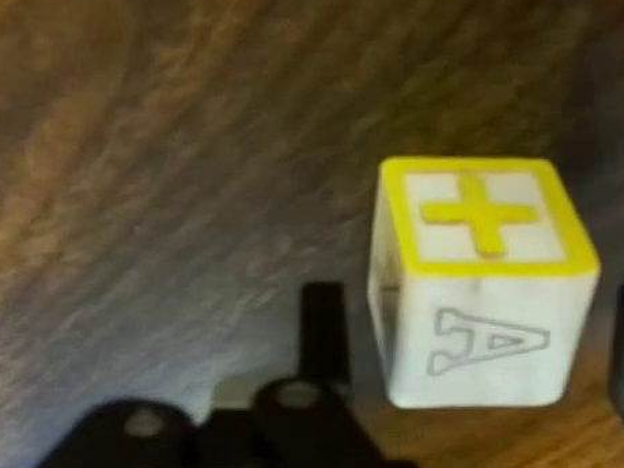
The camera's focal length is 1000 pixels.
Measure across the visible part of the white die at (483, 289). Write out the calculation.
Real size ≈ 4.0 cm
Edge pixels: (483, 158), (483, 407)
Apparent size = 407 − 158 = 249 px
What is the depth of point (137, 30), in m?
0.147
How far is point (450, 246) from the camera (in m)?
0.145
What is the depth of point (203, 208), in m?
0.170
